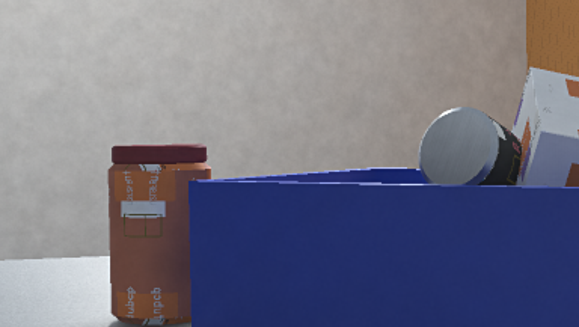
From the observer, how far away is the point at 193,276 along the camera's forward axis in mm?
969

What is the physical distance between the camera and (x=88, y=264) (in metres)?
1.49

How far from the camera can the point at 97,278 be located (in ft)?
4.45

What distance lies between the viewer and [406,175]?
1.14 metres

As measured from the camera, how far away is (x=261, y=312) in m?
0.93

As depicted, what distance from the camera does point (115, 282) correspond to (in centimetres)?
103.3

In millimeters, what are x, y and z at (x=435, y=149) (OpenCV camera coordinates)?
(106, -10, 904)

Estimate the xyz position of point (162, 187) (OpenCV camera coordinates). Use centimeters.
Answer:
(-10.2, 1.9, 101.1)

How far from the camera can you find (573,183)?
86.1 cm

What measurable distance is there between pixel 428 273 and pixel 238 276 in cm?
16.6

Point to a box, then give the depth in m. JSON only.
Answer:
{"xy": [570, 133], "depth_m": 0.851}

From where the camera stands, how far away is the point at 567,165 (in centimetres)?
85.6

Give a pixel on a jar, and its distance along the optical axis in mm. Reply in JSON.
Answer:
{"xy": [151, 231], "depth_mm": 1012}
